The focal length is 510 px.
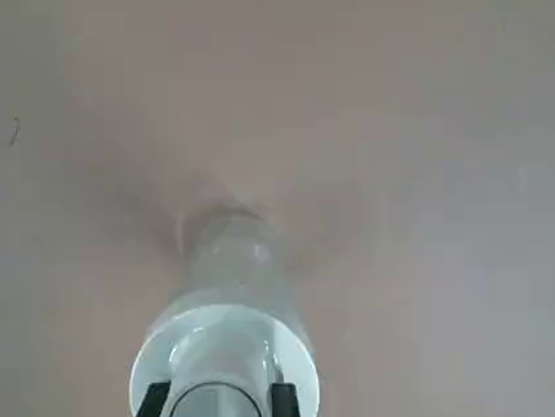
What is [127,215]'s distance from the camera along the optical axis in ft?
1.207

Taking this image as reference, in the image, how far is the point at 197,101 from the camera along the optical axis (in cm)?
36.0

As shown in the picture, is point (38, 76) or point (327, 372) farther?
point (327, 372)

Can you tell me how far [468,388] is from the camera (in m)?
0.397

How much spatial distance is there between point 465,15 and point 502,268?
0.183 meters

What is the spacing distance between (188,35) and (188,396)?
288mm

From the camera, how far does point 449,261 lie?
38.3 centimetres

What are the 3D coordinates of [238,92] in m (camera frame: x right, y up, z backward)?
(-0.028, 0.081, -0.361)

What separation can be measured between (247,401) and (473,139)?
30.6 centimetres

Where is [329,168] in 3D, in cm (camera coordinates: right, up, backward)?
(3.7, 2.8, -37.0)

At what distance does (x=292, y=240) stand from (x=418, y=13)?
0.179 m

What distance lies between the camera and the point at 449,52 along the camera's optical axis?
0.364 metres

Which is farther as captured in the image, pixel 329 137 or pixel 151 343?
pixel 329 137

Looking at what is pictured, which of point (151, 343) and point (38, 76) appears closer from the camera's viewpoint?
point (151, 343)

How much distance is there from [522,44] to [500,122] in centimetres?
5.5

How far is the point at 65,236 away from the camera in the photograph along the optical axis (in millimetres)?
368

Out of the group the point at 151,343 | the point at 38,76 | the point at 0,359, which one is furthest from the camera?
the point at 0,359

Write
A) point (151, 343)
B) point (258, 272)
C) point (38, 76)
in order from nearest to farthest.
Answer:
point (151, 343) < point (258, 272) < point (38, 76)

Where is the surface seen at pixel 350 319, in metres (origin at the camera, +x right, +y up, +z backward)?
(0.055, -0.084, -0.386)

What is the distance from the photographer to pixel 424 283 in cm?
38.5

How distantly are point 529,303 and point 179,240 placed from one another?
10.51 inches

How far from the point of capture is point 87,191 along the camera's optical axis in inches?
14.35

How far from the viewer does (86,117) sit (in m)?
0.358
